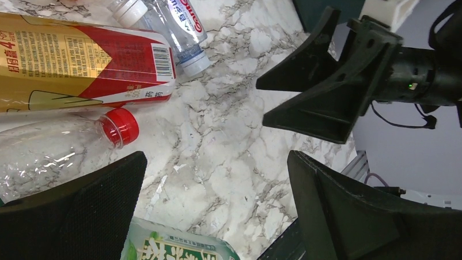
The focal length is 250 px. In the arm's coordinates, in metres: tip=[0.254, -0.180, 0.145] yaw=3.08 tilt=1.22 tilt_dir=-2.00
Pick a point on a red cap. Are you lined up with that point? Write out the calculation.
Red cap: at (121, 117)
Spot straight below the gripper: (119, 162)
Offset right in the image ≈ -0.021 m
Offset up in the image ≈ 0.036 m
Image right, in the arm's axes = (cos(yaw), sin(yaw)) = (cos(3.08), sin(3.08)) = (-0.998, 0.062)
Image up, in the arm's axes = (-sin(yaw), cos(yaw)) = (-0.062, -0.998)
Move = offset right × image right + offset up × image up = -0.021 × (-0.998, 0.062) + 0.036 × (-0.062, -0.998) = (0.019, -0.037) m
Goal = tip + move = (0.254, -0.180) + (0.019, -0.037) = (0.273, -0.217) m
Distance to move = √(0.019² + (-0.037)²) = 0.042 m
Lined up (within 0.02 m)? 0.042 ≥ 0.02, so no
